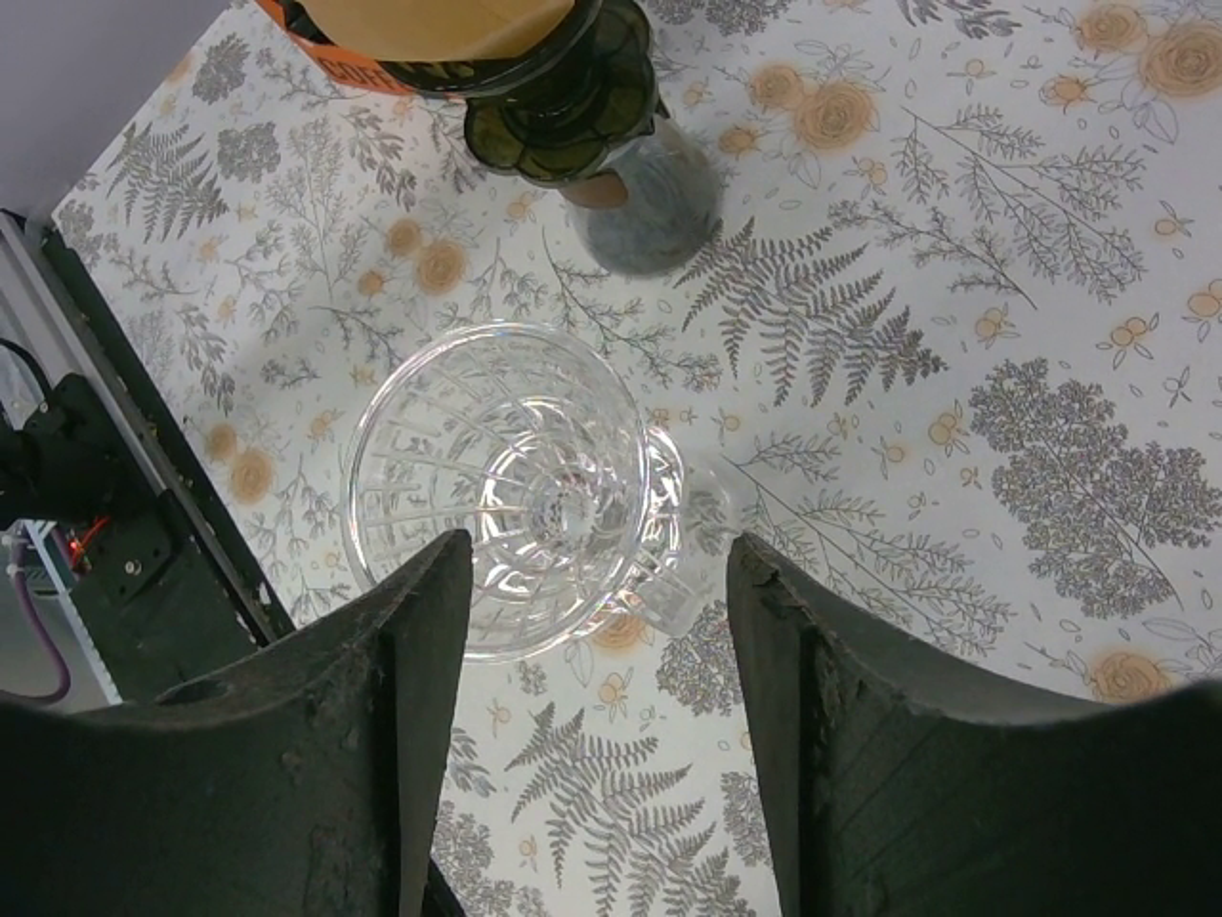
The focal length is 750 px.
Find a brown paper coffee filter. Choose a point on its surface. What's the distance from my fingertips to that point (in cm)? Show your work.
Where the fingertips would meet: pixel (597, 549), depth ≈ 14.9 cm
Brown paper coffee filter: pixel (384, 29), depth ≈ 23.9 cm
Forward = object depth - fingertip depth = 23.9 - 14.9 = 9.0 cm
Right of the fingertips ≈ -7.0 cm
Down from the fingertips ≈ -15.7 cm
Distance = sqrt(forward^2 + right^2 + down^2) = sqrt(9.0^2 + (-7.0)^2 + (-15.7)^2) = 19.4 cm
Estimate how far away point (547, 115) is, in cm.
33.2
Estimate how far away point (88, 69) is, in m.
0.65
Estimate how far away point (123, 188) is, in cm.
63.2
